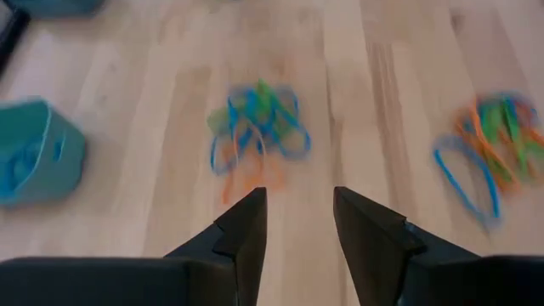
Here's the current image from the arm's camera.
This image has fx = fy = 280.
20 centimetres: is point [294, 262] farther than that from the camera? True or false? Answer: True.
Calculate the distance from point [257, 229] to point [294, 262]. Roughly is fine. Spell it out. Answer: Seventeen centimetres.
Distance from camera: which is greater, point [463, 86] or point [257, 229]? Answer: Point [463, 86].
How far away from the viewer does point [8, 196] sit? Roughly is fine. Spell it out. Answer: Twenty-seven centimetres.
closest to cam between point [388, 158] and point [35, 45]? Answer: Point [388, 158].
